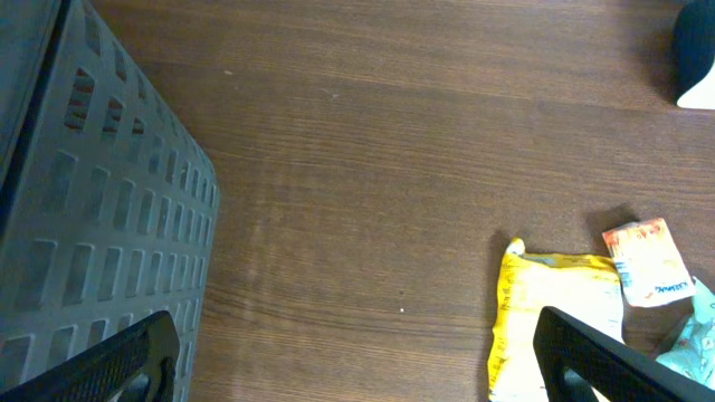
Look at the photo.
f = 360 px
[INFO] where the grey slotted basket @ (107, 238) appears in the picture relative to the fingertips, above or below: Above
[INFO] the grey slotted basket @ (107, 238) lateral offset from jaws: Left 132 mm
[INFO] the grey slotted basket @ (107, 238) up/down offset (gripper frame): Down 29 mm
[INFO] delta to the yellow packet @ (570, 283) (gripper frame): Right 201 mm, down 148 mm and forward 203 mm
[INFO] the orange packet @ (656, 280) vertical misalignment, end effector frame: Down 143 mm
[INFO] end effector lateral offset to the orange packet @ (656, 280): Right 280 mm
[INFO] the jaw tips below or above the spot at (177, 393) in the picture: Above
